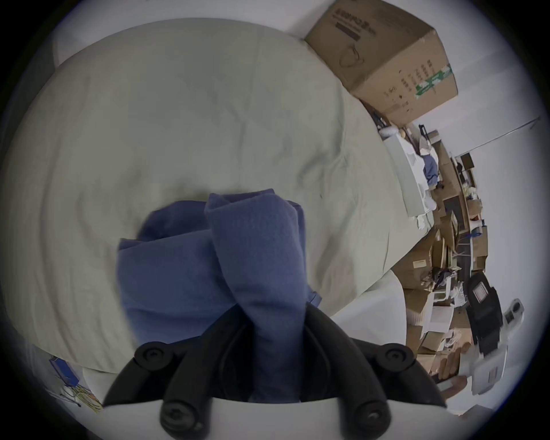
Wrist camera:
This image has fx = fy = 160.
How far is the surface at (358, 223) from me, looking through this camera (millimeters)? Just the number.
281

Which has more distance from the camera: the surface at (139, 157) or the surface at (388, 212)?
surface at (388, 212)

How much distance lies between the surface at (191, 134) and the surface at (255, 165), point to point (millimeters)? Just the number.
102

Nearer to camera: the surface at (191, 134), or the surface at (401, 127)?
surface at (191, 134)

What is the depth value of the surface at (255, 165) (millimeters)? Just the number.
215

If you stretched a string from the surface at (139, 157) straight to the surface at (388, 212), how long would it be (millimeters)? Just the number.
505

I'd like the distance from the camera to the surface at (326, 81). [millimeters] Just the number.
399

